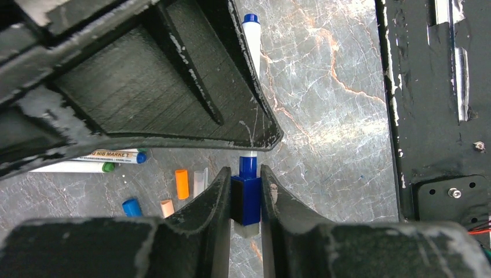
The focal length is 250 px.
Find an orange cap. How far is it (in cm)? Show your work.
Position in the image: (181, 173)
Endpoints: (181, 169), (183, 199)
Size in the image = √((183 − 181)² + (199 − 169)²) = 30 px
Physical size ≈ 3.3 cm
Distance = focal length × physical size / size in the image = 250 × 3.3 / 30 = 27.5 cm
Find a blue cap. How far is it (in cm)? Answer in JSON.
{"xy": [251, 17], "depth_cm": 12.1}
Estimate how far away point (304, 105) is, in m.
0.257
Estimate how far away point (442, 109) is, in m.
0.250
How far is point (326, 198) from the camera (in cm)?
27.4
